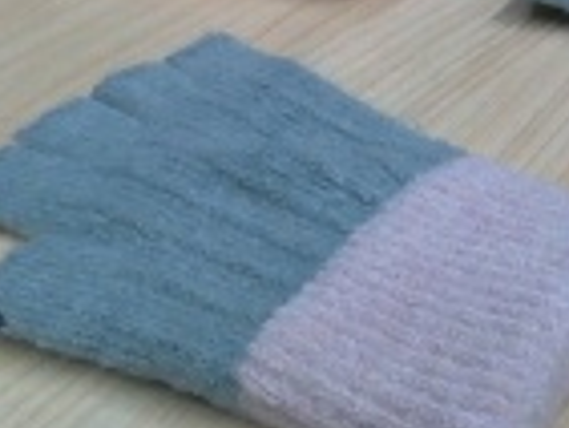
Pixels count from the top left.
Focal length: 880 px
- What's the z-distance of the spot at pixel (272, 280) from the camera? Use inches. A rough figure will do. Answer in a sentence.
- The estimated depth of the spot at pixel (272, 280) from the camera is 7 in.
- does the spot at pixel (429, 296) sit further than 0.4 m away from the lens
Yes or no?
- no
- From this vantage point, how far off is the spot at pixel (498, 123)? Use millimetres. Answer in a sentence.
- The camera sees the spot at pixel (498, 123) at a depth of 239 mm.
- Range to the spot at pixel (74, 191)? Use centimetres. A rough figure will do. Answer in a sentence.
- In camera coordinates, the spot at pixel (74, 191) has a depth of 21 cm.
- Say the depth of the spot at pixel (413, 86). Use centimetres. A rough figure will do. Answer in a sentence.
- Looking through the camera, the spot at pixel (413, 86) is about 26 cm away.
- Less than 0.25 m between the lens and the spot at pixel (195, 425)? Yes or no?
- yes
